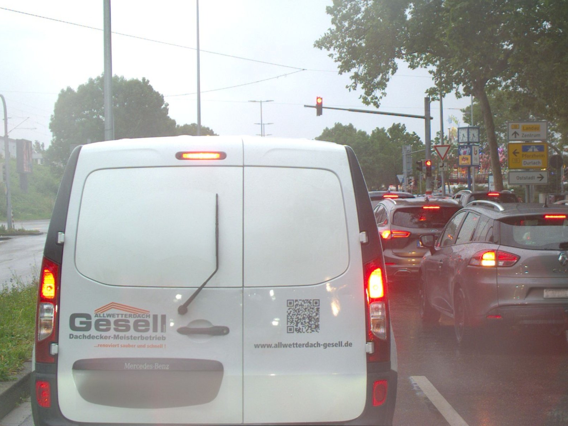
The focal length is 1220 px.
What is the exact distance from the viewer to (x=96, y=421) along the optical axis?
5.50 meters

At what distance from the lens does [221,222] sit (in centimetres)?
548

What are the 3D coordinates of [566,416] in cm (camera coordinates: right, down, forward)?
(263, 188, 1134)

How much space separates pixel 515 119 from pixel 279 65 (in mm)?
38908

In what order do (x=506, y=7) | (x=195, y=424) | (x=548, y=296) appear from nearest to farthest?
(x=195, y=424) < (x=548, y=296) < (x=506, y=7)

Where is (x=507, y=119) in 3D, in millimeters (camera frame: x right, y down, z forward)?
(8011, -3330, 43574)

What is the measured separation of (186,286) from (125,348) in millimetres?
391

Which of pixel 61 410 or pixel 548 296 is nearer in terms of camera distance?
pixel 61 410

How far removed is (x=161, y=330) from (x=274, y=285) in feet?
1.81

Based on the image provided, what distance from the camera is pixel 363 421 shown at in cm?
551

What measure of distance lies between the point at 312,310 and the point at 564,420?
6.49 meters

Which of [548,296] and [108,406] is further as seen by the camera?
[548,296]

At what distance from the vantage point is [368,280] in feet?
18.2

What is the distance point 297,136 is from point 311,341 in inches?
36.2

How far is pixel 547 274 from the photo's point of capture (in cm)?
1136

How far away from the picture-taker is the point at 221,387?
5.48 m

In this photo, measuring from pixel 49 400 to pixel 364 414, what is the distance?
1.43 metres

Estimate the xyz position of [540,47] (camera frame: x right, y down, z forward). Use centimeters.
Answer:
(805, -517, 3829)

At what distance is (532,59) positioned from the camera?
126ft

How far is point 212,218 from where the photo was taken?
217 inches

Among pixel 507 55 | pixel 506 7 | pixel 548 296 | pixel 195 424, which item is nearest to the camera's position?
pixel 195 424

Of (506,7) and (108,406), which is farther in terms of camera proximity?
(506,7)

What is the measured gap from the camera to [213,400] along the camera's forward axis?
17.8 feet
